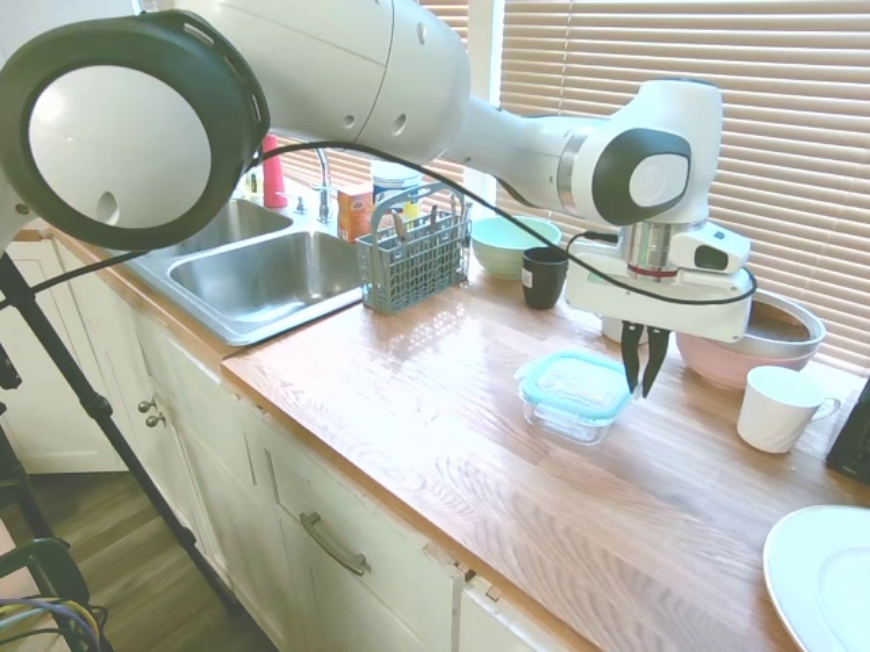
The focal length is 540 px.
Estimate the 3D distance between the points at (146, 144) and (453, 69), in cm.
19.9
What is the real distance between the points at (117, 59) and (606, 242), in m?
0.505
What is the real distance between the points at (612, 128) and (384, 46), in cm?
23.0
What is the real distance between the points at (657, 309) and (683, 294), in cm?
3.1
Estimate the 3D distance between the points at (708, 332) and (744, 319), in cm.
3.7
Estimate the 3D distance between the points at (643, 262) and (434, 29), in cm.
32.7
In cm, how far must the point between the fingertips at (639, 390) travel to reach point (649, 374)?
3.5
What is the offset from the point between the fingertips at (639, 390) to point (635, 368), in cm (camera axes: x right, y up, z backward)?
-1.2, 2.8, 1.9
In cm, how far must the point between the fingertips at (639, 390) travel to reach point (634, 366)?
3.9
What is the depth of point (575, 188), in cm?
47.7
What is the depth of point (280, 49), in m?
0.295
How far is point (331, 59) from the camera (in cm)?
30.5
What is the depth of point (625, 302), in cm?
60.4
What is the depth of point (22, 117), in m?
0.216
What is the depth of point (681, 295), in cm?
56.5
